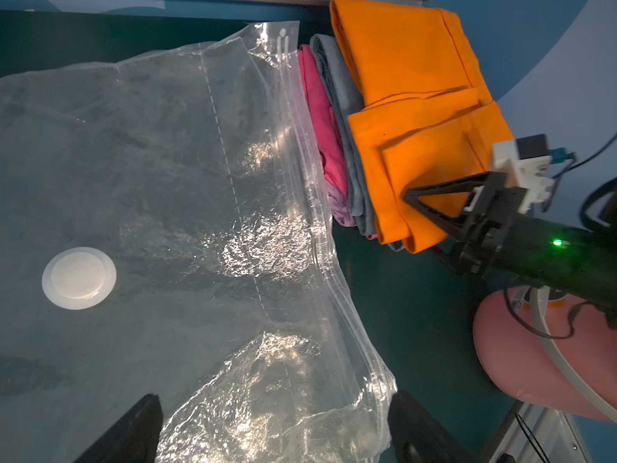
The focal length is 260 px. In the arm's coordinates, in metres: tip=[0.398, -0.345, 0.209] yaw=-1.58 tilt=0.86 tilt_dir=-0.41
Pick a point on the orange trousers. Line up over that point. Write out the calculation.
Orange trousers: pixel (426, 129)
Spot straight below the gripper: (199, 347)
Gap right in the image ≈ 0.225 m
Gap up in the image ≈ 0.226 m
Image right, in the arm's axes = (cos(yaw), sin(yaw)) = (cos(-1.58), sin(-1.58)) = (-0.009, -1.000)
Image up, in the arm's axes = (-sin(yaw), cos(yaw)) = (1.000, -0.009)
Move = gap right × image right + gap up × image up = 0.225 × (-0.009, -1.000) + 0.226 × (1.000, -0.009) = (0.224, -0.227) m
New position = tip + move = (0.398, -0.345) + (0.224, -0.227) = (0.622, -0.572) m
Length of the move = √(0.224² + (-0.227)²) = 0.319 m
Already lined up (within 0.02 m)? 0.319 ≥ 0.02, so no
